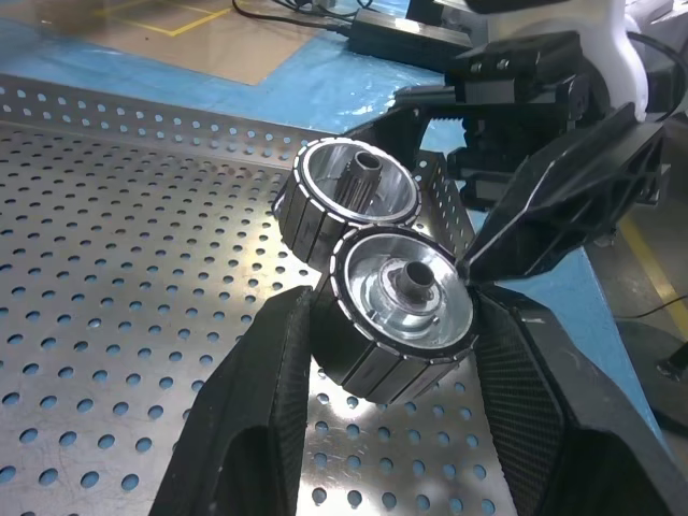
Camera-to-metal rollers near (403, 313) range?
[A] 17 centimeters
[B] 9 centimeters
[B] 9 centimeters
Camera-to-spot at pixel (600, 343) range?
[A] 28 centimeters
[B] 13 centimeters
[A] 28 centimeters
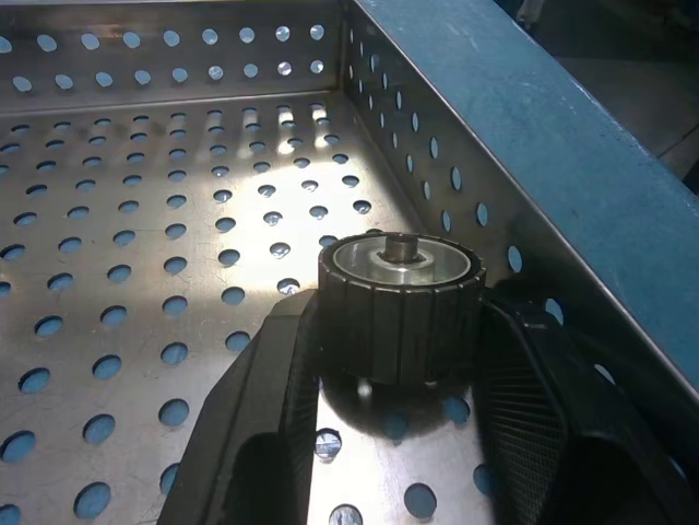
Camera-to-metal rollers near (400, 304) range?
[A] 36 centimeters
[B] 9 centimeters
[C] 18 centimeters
[B] 9 centimeters
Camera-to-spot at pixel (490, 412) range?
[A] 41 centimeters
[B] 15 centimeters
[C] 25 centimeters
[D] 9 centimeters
[D] 9 centimeters
